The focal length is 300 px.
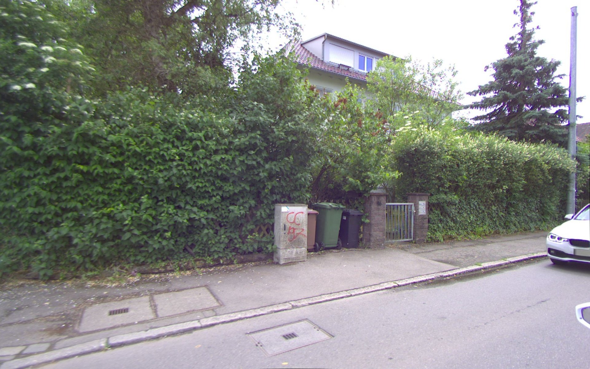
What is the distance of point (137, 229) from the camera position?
496 cm

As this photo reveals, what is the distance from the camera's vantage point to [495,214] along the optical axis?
35.2 feet

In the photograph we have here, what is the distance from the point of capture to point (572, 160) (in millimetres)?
13635

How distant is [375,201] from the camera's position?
7682 millimetres

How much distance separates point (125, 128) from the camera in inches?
187

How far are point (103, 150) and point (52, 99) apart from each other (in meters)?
0.88

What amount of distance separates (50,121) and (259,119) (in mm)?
3180

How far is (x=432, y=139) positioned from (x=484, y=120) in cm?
1054

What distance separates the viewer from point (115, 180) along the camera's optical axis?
4.75m

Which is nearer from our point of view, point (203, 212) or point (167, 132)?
point (167, 132)

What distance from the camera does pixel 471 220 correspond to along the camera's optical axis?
10.00 metres

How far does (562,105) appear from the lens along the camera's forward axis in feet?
47.1

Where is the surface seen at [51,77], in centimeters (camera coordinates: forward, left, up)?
(446, 362, 154)

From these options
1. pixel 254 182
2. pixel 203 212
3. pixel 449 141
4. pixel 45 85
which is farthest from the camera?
pixel 449 141

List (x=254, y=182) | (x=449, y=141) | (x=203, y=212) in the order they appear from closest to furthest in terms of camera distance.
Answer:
(x=203, y=212) → (x=254, y=182) → (x=449, y=141)

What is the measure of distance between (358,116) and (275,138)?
2.94 metres

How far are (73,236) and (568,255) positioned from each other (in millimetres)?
10011

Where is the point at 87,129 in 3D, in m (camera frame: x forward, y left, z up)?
(4.30, 2.98, 0.78)

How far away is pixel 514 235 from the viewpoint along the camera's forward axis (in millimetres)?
10082

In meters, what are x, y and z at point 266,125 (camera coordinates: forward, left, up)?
(6.15, 0.63, 1.19)

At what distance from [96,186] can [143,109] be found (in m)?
1.34

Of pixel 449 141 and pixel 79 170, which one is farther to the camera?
pixel 449 141

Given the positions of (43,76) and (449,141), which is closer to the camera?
(43,76)
